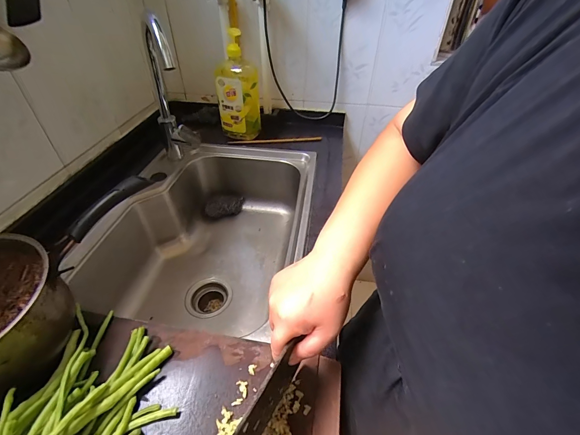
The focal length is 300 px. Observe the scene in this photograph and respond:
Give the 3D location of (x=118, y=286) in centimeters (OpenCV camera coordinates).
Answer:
(-39.8, 16.1, 68.7)

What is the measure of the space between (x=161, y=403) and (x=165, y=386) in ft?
0.058

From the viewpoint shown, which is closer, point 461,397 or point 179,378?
point 461,397

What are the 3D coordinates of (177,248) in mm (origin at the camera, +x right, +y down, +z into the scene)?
(-295, 82, 778)

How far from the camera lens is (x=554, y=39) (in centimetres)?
17.4

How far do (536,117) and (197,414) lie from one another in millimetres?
404

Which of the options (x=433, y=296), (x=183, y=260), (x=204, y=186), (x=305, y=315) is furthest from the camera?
(x=204, y=186)

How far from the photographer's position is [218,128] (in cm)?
97.3

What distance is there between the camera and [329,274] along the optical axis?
0.284 meters

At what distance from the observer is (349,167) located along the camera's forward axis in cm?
104.8

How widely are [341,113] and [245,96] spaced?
0.320 metres

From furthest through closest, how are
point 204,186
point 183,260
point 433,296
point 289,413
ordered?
point 204,186, point 183,260, point 289,413, point 433,296

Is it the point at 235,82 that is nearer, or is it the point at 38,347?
the point at 38,347

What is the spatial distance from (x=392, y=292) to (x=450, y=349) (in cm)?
5.4

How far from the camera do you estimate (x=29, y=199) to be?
581 mm

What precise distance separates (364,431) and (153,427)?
22.6cm

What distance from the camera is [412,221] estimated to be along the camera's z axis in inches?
8.13

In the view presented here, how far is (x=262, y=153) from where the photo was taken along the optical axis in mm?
839

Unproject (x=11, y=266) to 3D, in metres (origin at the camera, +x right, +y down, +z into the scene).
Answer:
(-0.352, 0.061, 0.374)

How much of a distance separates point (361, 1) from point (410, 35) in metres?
0.157

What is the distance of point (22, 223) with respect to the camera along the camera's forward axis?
57.6 centimetres

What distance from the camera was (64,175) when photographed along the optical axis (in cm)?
64.4

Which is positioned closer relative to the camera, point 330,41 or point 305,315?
point 305,315
